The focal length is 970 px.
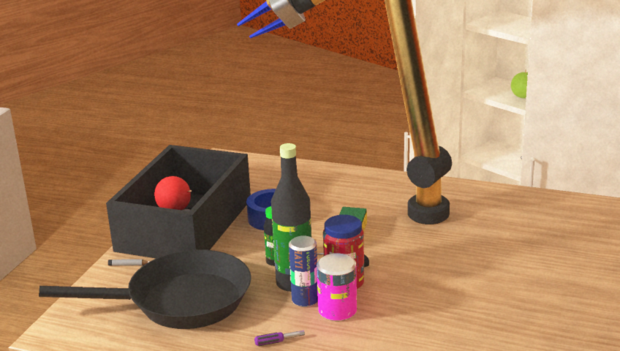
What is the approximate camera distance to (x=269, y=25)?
7.621 ft

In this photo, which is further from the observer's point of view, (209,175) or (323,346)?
(209,175)

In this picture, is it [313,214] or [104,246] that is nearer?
[313,214]

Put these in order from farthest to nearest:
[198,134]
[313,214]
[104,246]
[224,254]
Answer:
1. [198,134]
2. [104,246]
3. [313,214]
4. [224,254]

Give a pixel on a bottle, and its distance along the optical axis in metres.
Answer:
(288, 214), 1.863 metres

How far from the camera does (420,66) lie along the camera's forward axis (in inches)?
80.82

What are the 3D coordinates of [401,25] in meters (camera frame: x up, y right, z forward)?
(0.311, 0.190, 2.015)

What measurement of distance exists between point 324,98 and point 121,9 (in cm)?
128.8

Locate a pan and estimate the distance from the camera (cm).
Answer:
[177, 288], 196.0 cm

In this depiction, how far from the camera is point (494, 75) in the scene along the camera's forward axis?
123.89 inches

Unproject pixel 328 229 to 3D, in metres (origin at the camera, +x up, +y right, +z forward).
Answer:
(-0.105, 0.036, 1.883)

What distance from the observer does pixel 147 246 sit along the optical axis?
206.7 centimetres

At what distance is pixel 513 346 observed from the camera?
1758mm

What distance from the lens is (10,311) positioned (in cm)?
326.1

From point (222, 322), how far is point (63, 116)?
3.126m

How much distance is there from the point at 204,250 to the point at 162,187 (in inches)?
7.03

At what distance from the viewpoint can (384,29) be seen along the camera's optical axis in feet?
16.776

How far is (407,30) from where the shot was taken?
2019mm

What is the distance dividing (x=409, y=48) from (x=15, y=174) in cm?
189.7
